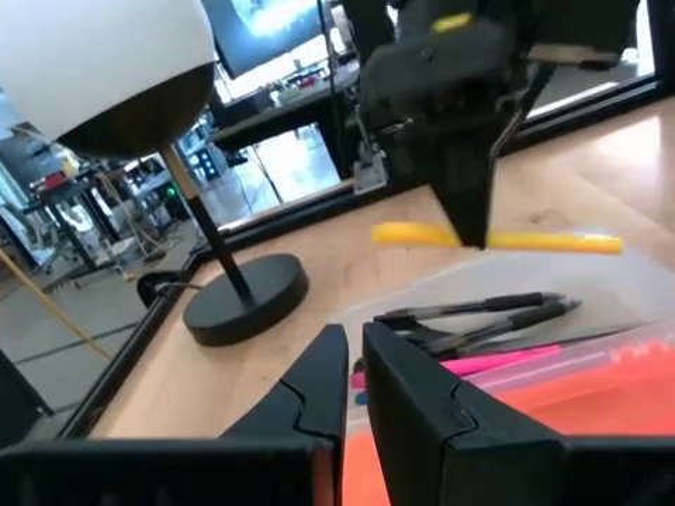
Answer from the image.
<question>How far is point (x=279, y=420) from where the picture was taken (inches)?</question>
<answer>2.4 in</answer>
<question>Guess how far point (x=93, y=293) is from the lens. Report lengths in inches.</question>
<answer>147.3 in</answer>
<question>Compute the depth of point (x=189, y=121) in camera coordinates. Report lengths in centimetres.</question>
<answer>44.2 cm</answer>
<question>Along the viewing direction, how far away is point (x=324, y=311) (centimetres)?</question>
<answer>46.7 cm</answer>
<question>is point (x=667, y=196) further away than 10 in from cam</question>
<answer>Yes</answer>
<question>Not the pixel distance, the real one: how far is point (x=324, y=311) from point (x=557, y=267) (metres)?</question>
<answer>0.216 m</answer>
